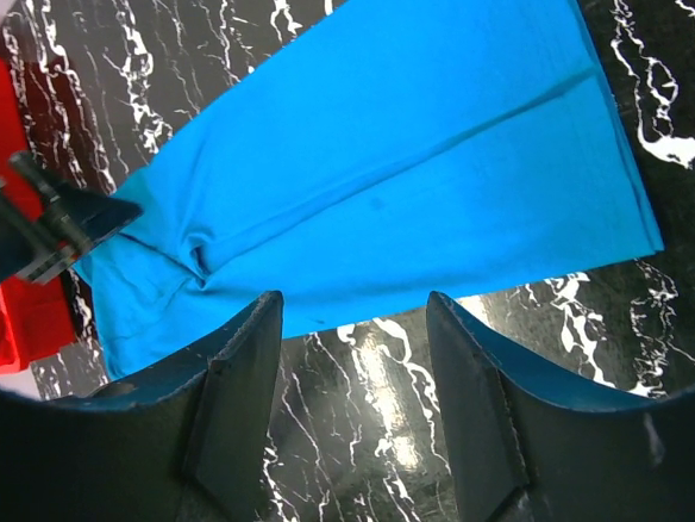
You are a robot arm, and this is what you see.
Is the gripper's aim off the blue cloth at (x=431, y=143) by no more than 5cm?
No.
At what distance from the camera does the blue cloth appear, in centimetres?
32.2cm.
